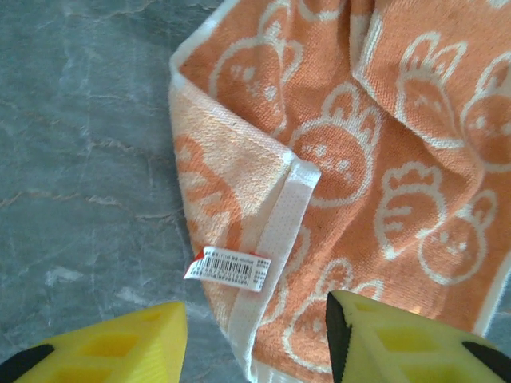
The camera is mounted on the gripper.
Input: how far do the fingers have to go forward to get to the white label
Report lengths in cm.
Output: 4.8 cm
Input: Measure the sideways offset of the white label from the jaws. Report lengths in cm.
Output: 1.2 cm to the left
